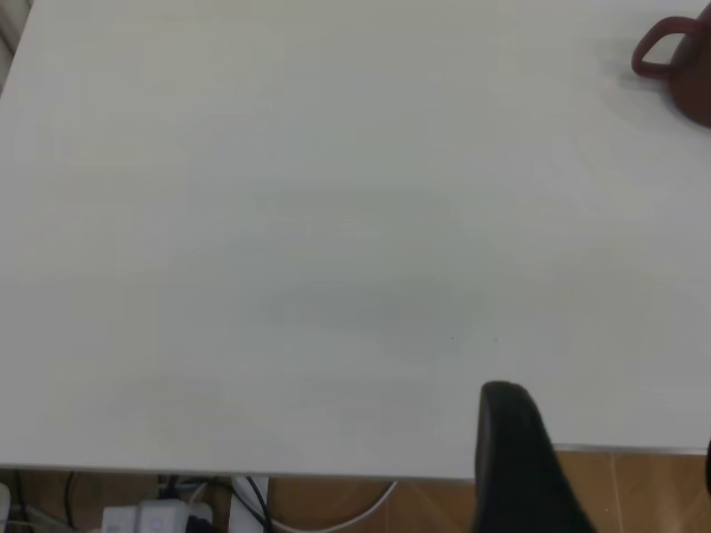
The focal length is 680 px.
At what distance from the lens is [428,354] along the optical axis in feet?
1.564

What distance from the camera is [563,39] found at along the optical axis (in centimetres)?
60.1

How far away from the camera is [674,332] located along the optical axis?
19.10 inches

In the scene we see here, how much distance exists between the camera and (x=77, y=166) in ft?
1.775

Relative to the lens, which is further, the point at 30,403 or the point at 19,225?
the point at 19,225

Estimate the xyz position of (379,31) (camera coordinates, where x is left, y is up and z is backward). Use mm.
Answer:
(-14, 215, -603)

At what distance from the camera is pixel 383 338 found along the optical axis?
481 millimetres

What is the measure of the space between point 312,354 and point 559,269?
0.193 metres

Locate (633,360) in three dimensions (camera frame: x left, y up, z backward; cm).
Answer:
(-18.8, -6.0, -47.6)

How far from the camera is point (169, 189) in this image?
0.532 m

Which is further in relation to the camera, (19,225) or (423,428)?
(19,225)

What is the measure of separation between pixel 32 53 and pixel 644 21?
0.536 metres

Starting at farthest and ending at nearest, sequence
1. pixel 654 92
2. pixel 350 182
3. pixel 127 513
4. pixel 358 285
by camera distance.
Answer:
pixel 127 513 → pixel 654 92 → pixel 350 182 → pixel 358 285

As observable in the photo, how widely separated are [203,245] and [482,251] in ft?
0.687

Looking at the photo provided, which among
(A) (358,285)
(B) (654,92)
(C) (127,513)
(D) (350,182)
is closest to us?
(A) (358,285)

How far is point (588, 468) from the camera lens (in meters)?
1.387

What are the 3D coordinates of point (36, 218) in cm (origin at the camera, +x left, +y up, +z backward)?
(24.8, 4.3, -52.1)

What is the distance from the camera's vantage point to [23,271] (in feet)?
1.648

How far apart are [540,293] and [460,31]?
0.256m

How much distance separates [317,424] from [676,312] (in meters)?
0.267

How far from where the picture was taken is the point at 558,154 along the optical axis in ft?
1.801

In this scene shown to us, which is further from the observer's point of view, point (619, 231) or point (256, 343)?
point (619, 231)

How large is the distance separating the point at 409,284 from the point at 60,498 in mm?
1176
